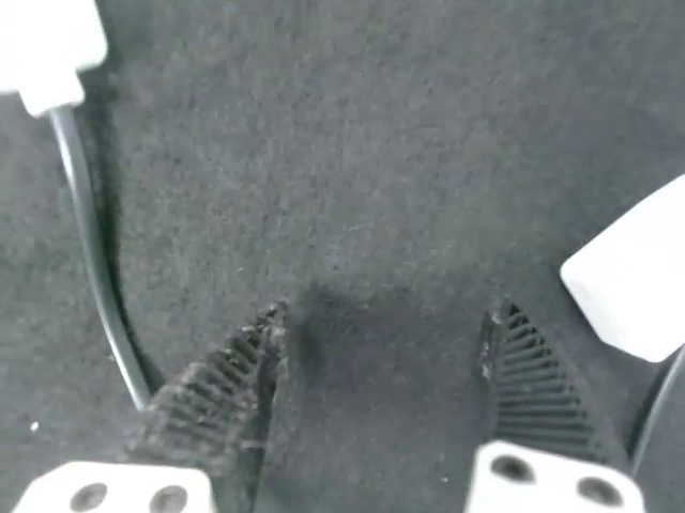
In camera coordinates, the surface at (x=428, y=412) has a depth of 0.141 m.
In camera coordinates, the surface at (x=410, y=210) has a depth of 0.133 m.
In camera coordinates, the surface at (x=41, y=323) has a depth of 0.125 m.
